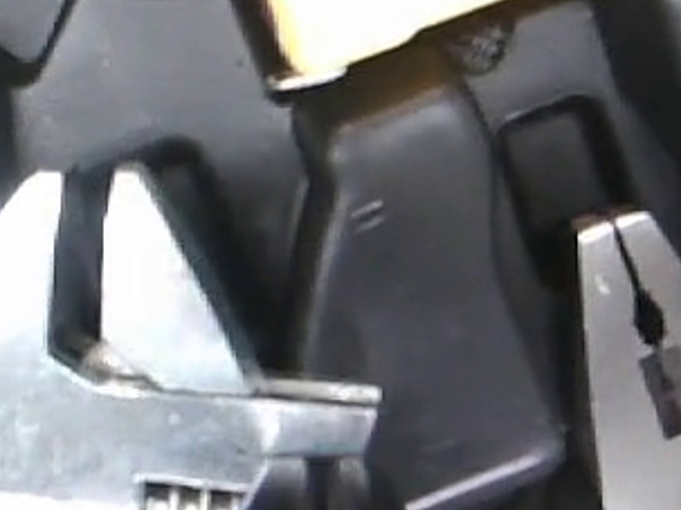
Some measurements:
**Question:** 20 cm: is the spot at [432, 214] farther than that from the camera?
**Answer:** no

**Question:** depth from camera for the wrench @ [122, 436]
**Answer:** about 12.9 cm

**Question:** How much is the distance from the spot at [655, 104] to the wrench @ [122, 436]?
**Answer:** about 7.7 cm

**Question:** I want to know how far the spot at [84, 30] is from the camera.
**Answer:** about 12.8 cm

